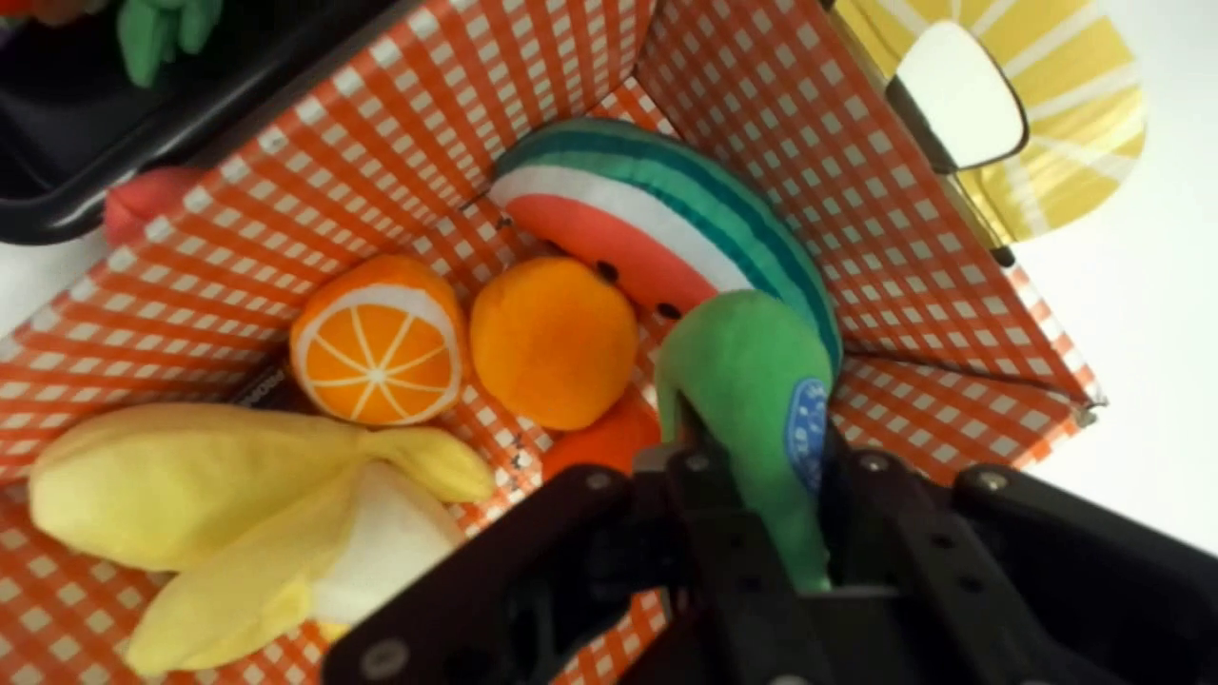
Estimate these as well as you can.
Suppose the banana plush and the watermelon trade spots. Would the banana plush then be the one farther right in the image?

yes

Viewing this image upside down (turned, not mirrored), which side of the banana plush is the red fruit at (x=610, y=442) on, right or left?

left

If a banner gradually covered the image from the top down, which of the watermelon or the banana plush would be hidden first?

the watermelon

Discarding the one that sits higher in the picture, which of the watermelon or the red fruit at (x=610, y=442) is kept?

the red fruit

